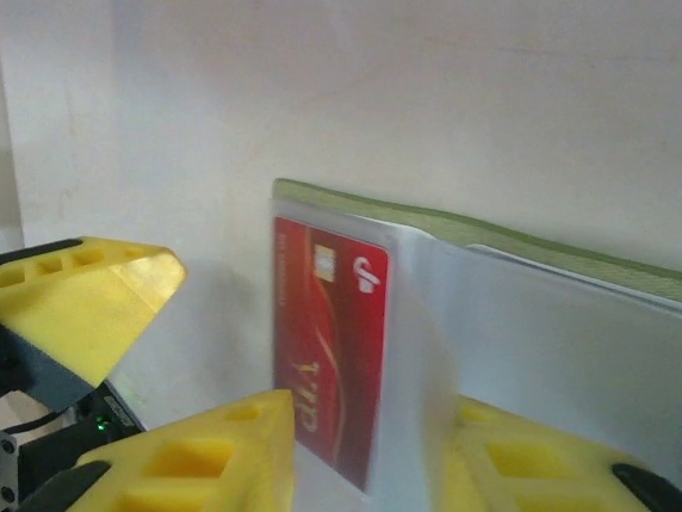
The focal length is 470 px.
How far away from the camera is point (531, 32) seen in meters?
0.102

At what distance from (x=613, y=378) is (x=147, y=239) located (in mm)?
254

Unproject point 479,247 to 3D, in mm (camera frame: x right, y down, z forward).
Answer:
(35, -2, 118)

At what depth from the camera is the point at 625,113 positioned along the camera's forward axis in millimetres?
92

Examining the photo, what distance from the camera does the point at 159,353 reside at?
0.985ft

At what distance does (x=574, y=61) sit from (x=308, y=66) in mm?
87

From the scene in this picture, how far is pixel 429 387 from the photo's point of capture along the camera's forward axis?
13.5 cm

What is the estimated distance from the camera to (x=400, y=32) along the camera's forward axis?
12.7 centimetres

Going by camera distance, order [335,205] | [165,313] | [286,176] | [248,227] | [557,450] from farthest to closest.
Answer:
[165,313] → [248,227] → [286,176] → [335,205] → [557,450]

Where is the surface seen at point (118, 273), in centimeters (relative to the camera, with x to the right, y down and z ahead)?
(-7.8, 0.6, 16.6)

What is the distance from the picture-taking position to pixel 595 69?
0.094m

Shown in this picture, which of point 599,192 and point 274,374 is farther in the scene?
point 274,374

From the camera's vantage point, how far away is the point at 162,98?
0.233m

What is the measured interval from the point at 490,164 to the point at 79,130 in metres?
0.316

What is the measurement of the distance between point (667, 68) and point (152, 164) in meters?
0.236

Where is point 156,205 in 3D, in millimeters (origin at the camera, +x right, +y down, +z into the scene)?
(-102, -28, 261)

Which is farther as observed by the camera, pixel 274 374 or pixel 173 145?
pixel 173 145

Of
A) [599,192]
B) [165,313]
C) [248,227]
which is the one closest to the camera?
[599,192]

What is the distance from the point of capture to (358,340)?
14.5 centimetres

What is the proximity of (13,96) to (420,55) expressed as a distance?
471 millimetres

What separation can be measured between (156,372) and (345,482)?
179 mm

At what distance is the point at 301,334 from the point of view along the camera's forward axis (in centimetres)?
16.7

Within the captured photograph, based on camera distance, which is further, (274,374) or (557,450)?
(274,374)
